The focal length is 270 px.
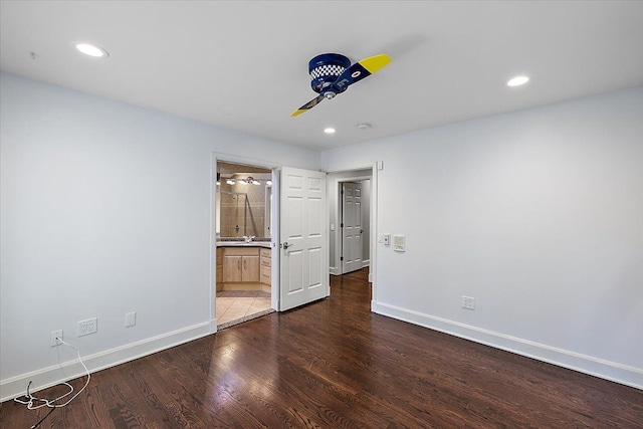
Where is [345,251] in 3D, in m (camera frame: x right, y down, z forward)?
(0.54, 0.84, 6.19)

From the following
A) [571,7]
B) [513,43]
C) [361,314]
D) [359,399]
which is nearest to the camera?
[571,7]

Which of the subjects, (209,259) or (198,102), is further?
(209,259)

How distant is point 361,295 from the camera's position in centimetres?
467

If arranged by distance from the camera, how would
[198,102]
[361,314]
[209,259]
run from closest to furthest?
[198,102] < [209,259] < [361,314]

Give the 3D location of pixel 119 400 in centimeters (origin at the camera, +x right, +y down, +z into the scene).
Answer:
(-152, 140, 204)

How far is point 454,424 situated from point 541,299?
1.62 metres

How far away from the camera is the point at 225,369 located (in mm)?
2445

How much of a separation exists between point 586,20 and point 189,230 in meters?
3.51

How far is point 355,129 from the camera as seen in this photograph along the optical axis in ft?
11.2

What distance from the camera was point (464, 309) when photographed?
10.3 feet

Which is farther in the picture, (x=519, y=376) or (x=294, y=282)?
(x=294, y=282)

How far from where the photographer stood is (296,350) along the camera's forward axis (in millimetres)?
2801

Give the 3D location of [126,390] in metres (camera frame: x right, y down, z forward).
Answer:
(-1.55, 1.40, 2.16)

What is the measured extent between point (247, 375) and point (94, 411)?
1.06m

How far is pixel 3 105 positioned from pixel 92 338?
1966 mm

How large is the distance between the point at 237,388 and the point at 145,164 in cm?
224

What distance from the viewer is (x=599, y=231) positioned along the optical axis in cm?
239

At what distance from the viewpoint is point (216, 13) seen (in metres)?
1.43

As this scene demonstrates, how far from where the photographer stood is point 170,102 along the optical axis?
2.57 meters

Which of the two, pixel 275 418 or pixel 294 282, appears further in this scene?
pixel 294 282

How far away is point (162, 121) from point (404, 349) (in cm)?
345

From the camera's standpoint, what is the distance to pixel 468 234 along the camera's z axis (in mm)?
3113
